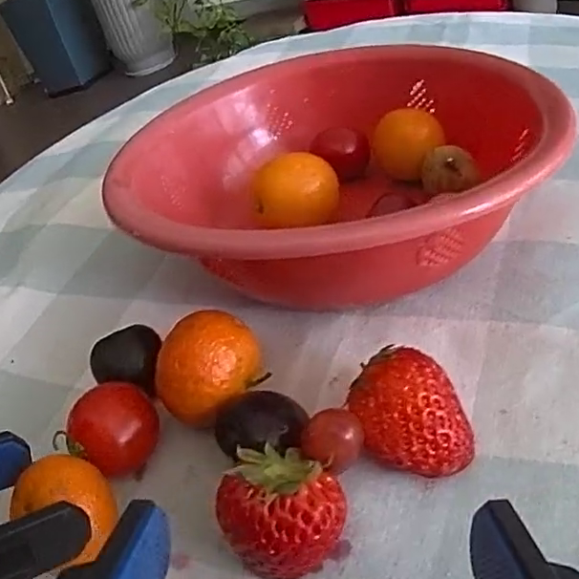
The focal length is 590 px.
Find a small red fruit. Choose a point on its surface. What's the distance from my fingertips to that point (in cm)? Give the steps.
Where the fingertips would meet: at (320, 521), depth ≈ 12.9 cm
Small red fruit: at (332, 437), depth ≈ 16.3 cm
Ahead = object depth − fingertip depth = 16.3 − 12.9 = 3.4 cm
Right of the fingertips ≈ 0.3 cm
Down from the fingertips ≈ -1.5 cm
Total distance = √(ahead² + right² + down²) = √(3.4² + 0.3² + (-1.5)²) = 3.7 cm
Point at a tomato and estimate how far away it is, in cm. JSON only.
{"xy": [111, 429], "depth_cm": 19.0}
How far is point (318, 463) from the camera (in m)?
0.158
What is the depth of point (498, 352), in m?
0.196
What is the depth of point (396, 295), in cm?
21.2
